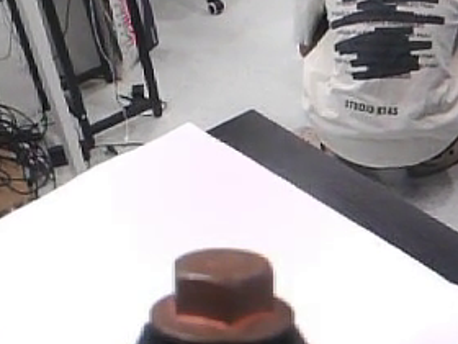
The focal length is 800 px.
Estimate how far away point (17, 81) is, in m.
2.88
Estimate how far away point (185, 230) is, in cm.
83.1
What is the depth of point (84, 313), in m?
0.75
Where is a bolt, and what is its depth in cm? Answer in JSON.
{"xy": [223, 292], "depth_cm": 10.4}
